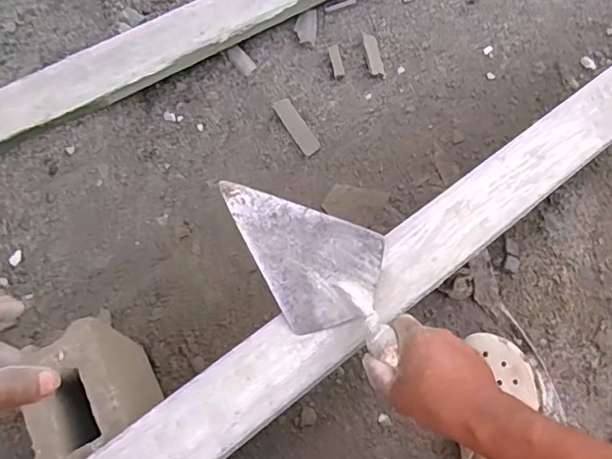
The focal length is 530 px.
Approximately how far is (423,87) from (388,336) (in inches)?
22.91

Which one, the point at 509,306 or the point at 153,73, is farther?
the point at 153,73

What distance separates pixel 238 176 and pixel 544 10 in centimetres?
67.8

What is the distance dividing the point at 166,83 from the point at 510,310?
0.682 meters

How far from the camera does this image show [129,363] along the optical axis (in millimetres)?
679

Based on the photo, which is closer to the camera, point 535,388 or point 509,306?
point 535,388

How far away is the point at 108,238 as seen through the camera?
0.811m

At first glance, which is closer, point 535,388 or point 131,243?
point 535,388

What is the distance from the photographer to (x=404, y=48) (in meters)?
0.951

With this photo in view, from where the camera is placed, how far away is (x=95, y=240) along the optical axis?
810 millimetres

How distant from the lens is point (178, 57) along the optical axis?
0.870 metres

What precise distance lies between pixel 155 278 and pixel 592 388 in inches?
25.17

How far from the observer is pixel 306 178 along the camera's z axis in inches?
33.68

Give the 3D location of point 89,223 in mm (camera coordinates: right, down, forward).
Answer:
(-318, -8, 816)

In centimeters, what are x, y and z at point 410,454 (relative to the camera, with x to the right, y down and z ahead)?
(14.0, 30.0, 70.3)

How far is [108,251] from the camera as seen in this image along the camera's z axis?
80.7 centimetres

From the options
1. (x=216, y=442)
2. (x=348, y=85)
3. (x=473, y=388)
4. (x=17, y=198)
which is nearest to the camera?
(x=473, y=388)

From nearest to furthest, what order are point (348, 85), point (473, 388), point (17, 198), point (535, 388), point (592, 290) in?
point (473, 388) < point (535, 388) < point (592, 290) < point (17, 198) < point (348, 85)

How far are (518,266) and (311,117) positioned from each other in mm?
410

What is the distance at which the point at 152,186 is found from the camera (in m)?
0.866

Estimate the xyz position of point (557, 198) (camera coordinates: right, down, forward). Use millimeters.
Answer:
(404, -51, 829)

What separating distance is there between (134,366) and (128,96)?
45.2 cm

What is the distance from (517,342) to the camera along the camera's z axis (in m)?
0.740
